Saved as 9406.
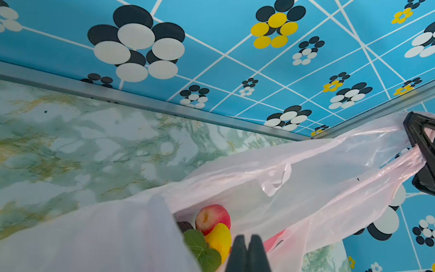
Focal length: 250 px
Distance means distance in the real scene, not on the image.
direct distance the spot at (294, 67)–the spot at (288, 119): 0.262 m
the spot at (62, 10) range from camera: 0.356 m
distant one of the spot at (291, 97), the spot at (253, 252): the spot at (291, 97)
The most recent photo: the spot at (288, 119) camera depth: 0.774 m
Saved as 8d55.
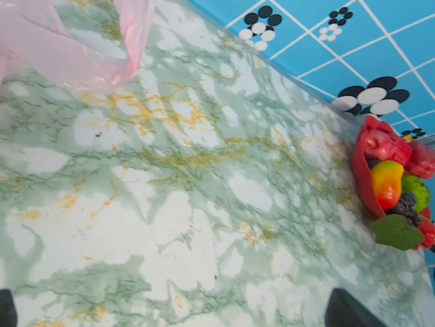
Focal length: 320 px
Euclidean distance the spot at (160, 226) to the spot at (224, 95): 0.220 m
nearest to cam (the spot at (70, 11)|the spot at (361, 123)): the spot at (70, 11)
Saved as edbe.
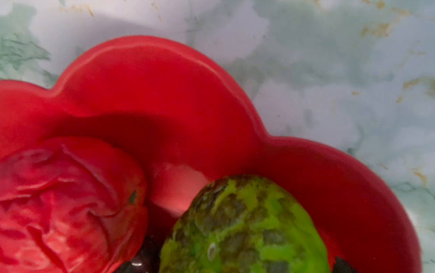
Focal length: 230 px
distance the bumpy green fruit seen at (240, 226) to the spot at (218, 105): 0.043 m
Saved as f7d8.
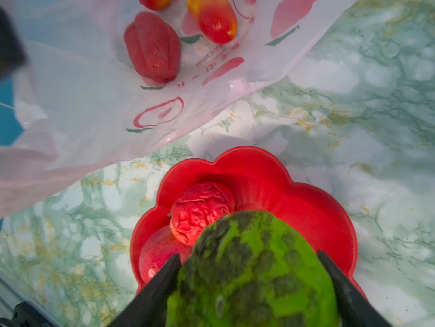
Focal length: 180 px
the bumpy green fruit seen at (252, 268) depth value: 0.063 m
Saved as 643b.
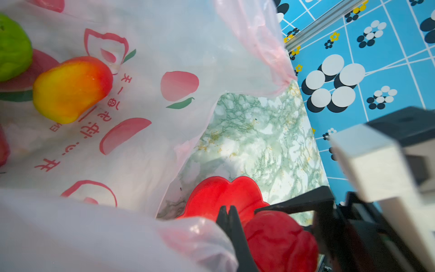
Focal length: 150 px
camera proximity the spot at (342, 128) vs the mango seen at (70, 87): the mango seen at (70, 87)
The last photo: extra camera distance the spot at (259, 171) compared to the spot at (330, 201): 0.241 m
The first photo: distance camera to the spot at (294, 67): 0.535 m
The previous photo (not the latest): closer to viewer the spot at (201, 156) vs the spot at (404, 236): the spot at (404, 236)
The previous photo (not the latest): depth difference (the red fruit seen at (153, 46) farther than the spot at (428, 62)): 0.103 m
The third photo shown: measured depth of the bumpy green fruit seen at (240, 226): 0.082 m
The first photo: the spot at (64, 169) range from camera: 0.412 m
